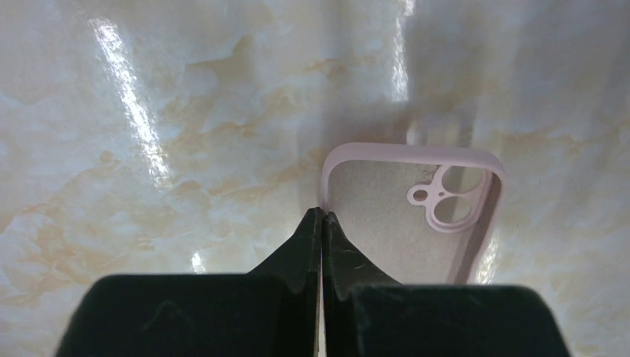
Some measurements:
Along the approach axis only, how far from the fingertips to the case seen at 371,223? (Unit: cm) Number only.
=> 1.3
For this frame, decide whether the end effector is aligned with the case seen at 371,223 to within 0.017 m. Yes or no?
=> No.
